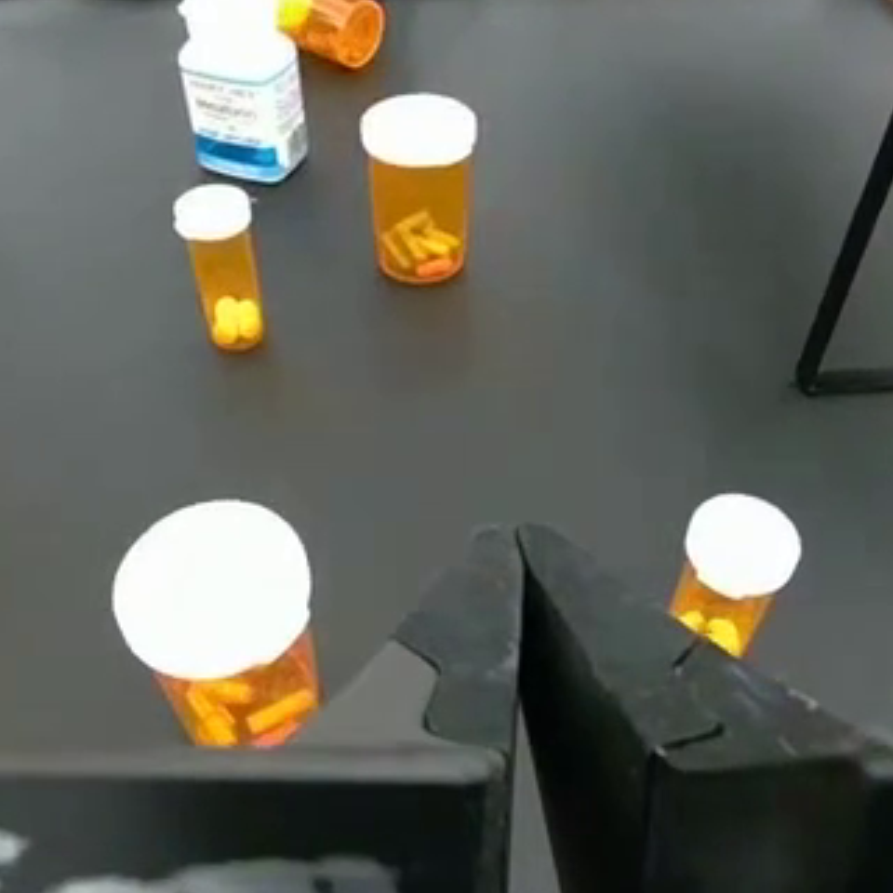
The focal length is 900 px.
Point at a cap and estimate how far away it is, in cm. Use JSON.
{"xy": [210, 579], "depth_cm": 21.5}
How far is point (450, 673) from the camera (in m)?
0.067
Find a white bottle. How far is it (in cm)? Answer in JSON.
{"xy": [235, 59], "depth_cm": 40.4}
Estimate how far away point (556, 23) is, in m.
0.572
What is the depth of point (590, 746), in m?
0.072
